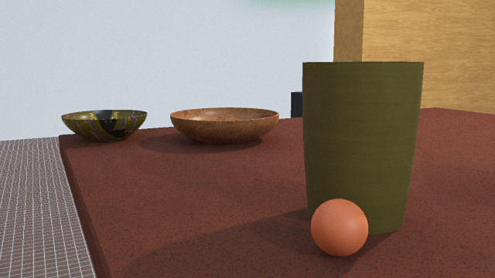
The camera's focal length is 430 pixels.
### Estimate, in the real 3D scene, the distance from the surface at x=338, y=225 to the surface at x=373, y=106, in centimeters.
approx. 7.4 cm

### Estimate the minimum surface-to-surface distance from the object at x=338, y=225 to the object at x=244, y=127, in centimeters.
approx. 27.2 cm

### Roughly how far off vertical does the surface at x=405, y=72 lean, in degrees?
approx. 1 deg

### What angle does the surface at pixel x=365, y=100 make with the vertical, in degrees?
approx. 2 deg

